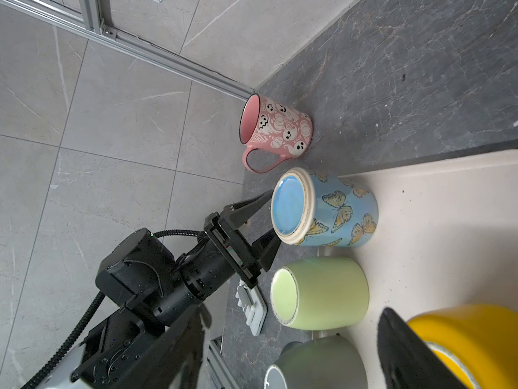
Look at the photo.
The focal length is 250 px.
[request] To reach the green mug located at column 319, row 295 starting at the yellow mug located at column 492, row 347, which would be the wrong way to move in the image, left or right?
[reply] Right.
[request] Which direction, right or left, is a sideways-moving arm going if it passes over the green mug located at column 319, row 295 before the yellow mug located at column 492, row 347?
[reply] Right.
[request] If you moved straight from the lens to each object at the same pace, which trip, to the green mug located at column 319, row 295 or the yellow mug located at column 492, row 347, would be quicker?
[reply] The yellow mug.
[request] Making a collage where they overlap and the real depth order is kept, which of the yellow mug located at column 492, row 347 or the green mug located at column 319, row 295 goes behind?
[reply] The green mug.
